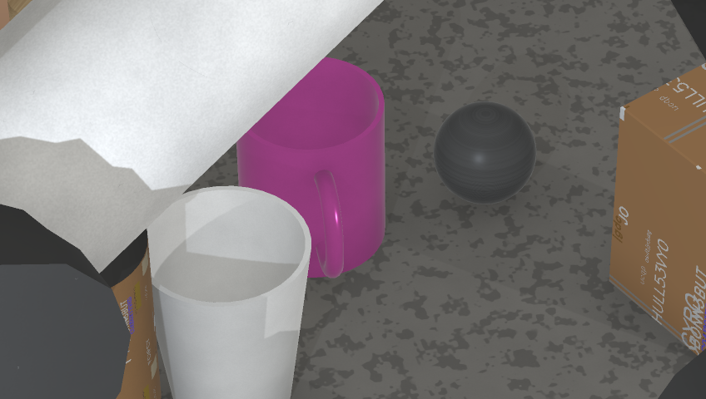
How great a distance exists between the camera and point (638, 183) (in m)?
1.493

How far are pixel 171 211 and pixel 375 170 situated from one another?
0.449ft

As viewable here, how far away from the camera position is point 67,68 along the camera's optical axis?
0.838 m

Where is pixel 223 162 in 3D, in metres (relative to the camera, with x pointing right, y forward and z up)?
(-0.074, 1.638, 0.021)

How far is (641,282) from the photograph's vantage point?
1533mm

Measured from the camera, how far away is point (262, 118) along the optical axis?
1.576m

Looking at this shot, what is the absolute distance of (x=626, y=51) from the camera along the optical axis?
5.599 ft

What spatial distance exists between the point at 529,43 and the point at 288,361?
1.107ft

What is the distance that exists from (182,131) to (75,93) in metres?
0.035

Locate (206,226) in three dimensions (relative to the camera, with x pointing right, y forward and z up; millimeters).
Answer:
(-76, 1472, -14)

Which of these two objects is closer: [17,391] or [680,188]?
[17,391]

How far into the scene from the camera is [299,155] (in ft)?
4.944

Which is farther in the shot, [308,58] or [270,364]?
[270,364]

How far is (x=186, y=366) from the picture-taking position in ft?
4.739

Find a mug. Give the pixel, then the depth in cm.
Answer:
[329, 175], 151.0 cm

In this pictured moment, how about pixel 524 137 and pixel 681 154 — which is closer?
pixel 681 154

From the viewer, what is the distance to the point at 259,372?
4.743 feet

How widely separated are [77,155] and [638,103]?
0.681m
